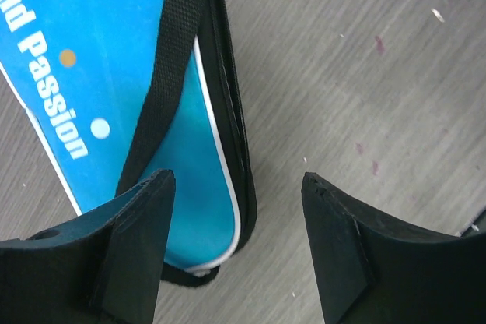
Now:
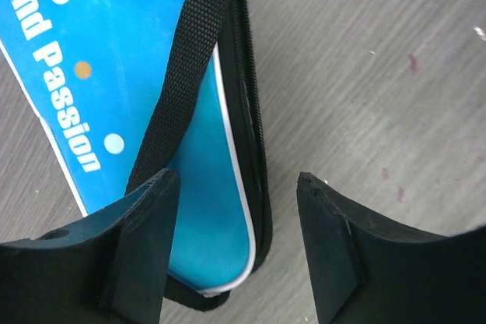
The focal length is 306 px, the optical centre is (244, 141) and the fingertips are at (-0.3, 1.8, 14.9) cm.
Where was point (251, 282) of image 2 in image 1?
[239, 262]
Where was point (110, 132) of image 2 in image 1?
[96, 117]
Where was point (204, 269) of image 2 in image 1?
[192, 246]
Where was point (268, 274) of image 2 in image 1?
[255, 252]
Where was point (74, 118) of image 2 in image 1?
[60, 106]
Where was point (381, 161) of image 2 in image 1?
[355, 137]
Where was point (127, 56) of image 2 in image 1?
[111, 44]
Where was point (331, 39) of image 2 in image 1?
[303, 24]
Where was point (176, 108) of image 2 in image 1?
[164, 99]
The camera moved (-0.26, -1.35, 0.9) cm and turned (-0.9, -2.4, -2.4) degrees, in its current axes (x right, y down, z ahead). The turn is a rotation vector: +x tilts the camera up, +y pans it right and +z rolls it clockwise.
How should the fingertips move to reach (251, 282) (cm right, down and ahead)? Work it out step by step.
In image 1: (239, 262)
Lens distortion: small
Without the rotation = (239, 262) rotated by (0.9, 2.4, 2.4) degrees = (247, 256)
Shift in y = 256 − 282 = -26 px
Pixels from centre = 256 − 141 = 115 px
Depth = (focal length × move down − pixels from centre × move ahead) / shift = (306 × (-1.35) − 115 × 0.9) / (-26) = (-413.1 − 103.5) / (-26) = -516.6 / (-26) = 19.9 cm
Right of the camera = (x − centre x) × depth / focal length = (251 − 244) × 19.9 / 306 = 0.5 cm
Down from the camera = (y − centre y) × depth / focal length = (282 − 141) × 19.9 / 306 = 9.2 cm
Offset = (right, down, depth) − fingertips = (0.5, 9.2, 19.9) − (-0.3, 1.8, 14.9) = (0.8, 7.4, 5.0) cm
If I closed now, would that point be between the fingertips? no
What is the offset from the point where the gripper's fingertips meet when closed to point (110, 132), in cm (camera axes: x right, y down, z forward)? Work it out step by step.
In image 1: (96, 117)
Lens distortion: small
Without the rotation = (96, 117) rotated by (0.9, 2.4, 2.4) degrees = (113, 107)
Shift in y = 107 − 132 = -25 px
Pixels from centre = 107 − 141 = -34 px
Depth = (focal length × move down − pixels from centre × move ahead) / shift = (306 × (-1.35) − (-34) × 0.9) / (-25) = (-413.1 − (-30.6)) / (-25) = -382.5 / (-25) = 15.3 cm
Right of the camera = (x − centre x) × depth / focal length = (110 − 244) × 15.3 / 306 = -6.7 cm
Down from the camera = (y − centre y) × depth / focal length = (132 − 141) × 15.3 / 306 = -0.5 cm
Offset = (right, down, depth) − fingertips = (-6.7, -0.5, 15.3) − (-0.3, 1.8, 14.9) = (-6.4, -2.3, 0.4) cm
If I closed now, would that point be between the fingertips? no
